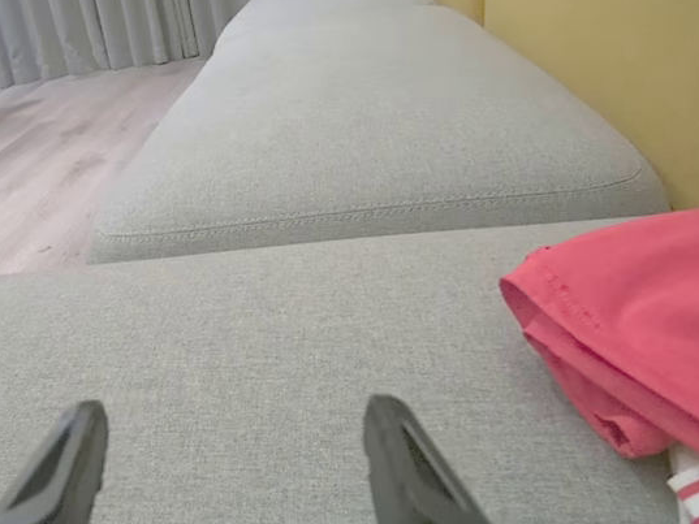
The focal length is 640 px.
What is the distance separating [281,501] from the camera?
22.1 cm

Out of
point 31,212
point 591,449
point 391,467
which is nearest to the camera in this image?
point 391,467

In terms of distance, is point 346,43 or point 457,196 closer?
point 457,196

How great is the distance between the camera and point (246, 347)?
1.021ft

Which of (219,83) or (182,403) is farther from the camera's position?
(219,83)

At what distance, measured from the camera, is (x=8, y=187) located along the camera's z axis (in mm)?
1933

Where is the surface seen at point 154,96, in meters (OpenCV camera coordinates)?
(-0.858, -0.728, 2.856)

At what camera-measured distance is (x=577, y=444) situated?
0.247m

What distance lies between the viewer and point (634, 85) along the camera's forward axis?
76.2 centimetres

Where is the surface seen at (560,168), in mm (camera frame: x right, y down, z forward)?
(180, -78, 622)

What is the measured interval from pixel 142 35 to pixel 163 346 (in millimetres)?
3715

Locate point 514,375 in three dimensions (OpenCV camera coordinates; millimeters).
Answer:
(69, 49, 286)

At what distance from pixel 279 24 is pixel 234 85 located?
2.039 ft

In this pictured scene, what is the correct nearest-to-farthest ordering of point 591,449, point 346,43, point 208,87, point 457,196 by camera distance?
point 591,449 → point 457,196 → point 208,87 → point 346,43

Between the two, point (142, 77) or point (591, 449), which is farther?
point (142, 77)

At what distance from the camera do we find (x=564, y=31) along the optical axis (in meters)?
1.004

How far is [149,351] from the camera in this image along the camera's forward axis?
31.1 centimetres

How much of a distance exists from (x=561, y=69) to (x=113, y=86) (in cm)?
272.4

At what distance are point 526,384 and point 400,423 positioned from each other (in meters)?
0.192

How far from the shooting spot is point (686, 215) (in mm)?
294

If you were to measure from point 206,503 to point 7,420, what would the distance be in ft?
0.380

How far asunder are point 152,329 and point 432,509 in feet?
0.905

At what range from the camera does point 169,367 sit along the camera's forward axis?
0.296m
